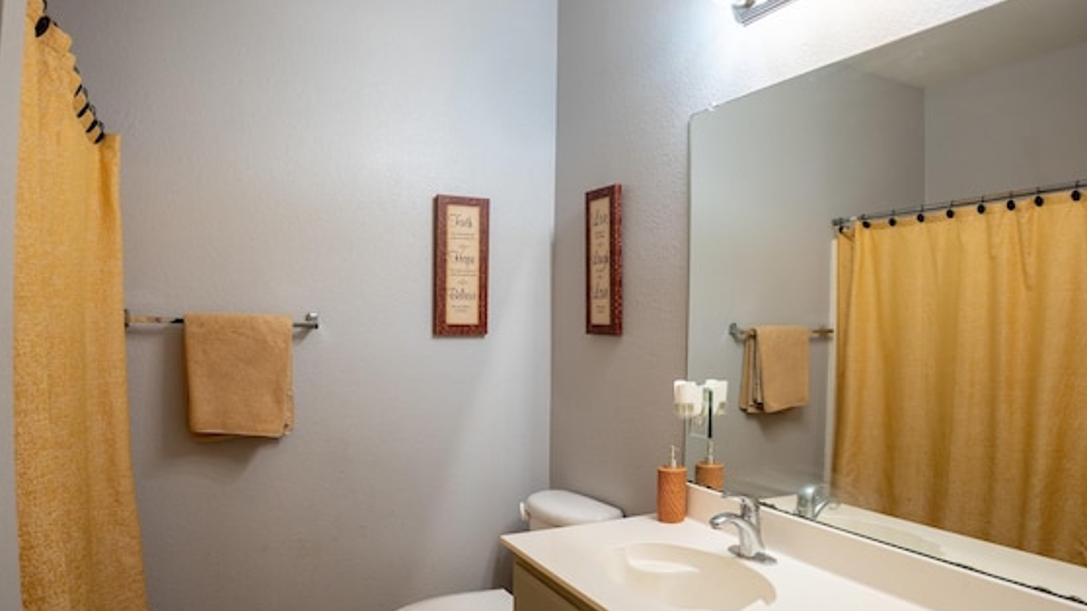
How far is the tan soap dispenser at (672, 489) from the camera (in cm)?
190.3
